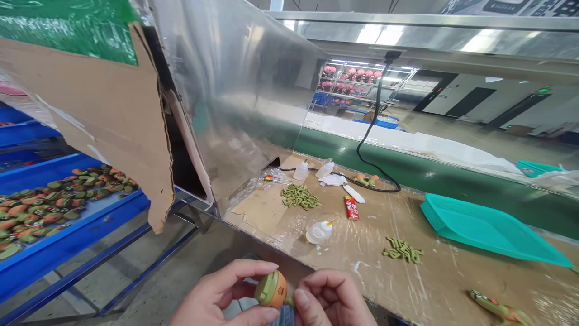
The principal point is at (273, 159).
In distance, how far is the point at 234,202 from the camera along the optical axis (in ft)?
1.061

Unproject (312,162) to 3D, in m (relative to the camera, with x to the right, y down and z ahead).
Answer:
(0.155, 0.015, 0.570)

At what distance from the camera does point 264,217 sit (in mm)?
332

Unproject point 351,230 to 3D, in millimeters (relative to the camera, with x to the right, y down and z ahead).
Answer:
(186, 225, 339)

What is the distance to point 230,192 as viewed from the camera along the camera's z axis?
0.279 m

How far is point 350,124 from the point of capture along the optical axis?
3.646ft

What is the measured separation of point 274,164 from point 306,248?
1.006ft

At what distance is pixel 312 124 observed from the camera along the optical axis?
3.121ft

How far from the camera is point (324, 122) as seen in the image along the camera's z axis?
40.94 inches

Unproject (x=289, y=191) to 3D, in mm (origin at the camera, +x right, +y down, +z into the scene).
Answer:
(44, 120, 404)

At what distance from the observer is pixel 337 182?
0.462 m

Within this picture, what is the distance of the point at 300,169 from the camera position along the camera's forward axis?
0.438 m

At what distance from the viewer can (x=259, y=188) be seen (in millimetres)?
408
